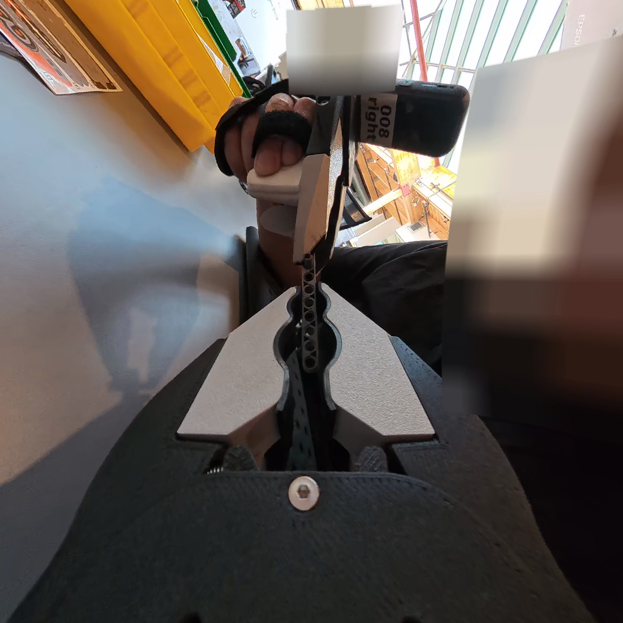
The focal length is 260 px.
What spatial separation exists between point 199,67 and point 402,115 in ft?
0.961

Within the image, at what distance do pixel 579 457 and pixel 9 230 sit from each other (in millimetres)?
424

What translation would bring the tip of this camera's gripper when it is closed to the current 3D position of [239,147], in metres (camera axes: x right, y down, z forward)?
(-0.056, -0.116, 0.055)

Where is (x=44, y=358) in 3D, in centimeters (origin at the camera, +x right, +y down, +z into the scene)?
(-12.3, 2.2, 12.1)

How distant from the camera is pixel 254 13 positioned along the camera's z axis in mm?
2669

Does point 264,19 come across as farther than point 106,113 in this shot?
Yes

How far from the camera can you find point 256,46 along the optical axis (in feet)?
9.331

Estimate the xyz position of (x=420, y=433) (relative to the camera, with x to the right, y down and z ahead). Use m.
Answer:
(0.027, 0.030, 0.064)

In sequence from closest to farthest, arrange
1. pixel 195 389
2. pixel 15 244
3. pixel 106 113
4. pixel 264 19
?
pixel 195 389 → pixel 15 244 → pixel 106 113 → pixel 264 19

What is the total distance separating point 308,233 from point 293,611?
0.139 metres

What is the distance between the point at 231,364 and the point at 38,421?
0.095 metres

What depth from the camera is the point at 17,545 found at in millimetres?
90

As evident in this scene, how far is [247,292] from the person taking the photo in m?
0.352

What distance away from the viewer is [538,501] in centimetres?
22.2

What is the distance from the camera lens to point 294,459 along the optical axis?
225 millimetres

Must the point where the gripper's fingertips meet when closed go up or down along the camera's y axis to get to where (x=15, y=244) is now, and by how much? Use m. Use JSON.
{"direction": "up", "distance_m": 0.020}

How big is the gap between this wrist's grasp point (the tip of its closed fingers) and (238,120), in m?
0.150

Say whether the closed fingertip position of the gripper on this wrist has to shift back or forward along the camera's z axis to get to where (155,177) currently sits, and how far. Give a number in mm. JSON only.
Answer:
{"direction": "forward", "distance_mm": 127}

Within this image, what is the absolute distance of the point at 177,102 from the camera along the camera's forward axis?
1.158ft

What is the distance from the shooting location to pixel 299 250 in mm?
145

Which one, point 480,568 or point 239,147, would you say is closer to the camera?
point 480,568

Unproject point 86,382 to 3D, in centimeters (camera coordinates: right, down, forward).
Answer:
(-11.3, 3.6, 13.1)

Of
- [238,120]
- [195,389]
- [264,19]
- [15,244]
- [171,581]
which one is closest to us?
[171,581]

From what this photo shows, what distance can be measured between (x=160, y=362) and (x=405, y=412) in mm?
166

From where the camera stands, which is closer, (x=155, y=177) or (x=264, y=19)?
(x=155, y=177)

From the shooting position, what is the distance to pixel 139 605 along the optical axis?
0.038 metres

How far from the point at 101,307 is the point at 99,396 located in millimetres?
54
